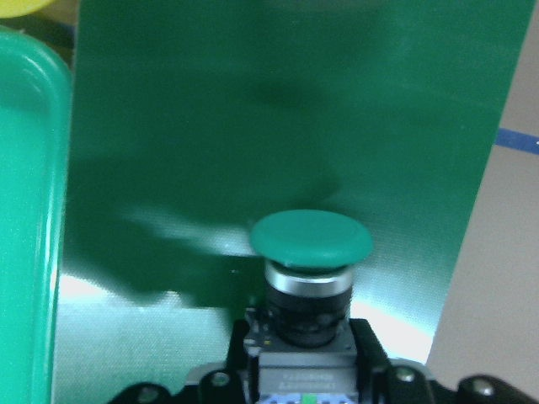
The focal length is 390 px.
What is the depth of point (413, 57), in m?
0.134
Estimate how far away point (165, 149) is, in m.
0.129
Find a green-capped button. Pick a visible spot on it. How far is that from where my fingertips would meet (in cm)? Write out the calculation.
Where the fingertips would meet: at (300, 343), depth ≈ 16.0 cm
Green-capped button: at (313, 240), depth ≈ 12.6 cm
Forward = object depth − fingertip depth = 12.6 − 16.0 = -3.4 cm
Right of the fingertips ≈ 0.2 cm
Down from the fingertips ≈ -4.5 cm
Straight-line distance = √(forward² + right² + down²) = √((-3.4)² + 0.2² + (-4.5)²) = 5.6 cm
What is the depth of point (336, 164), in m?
0.140
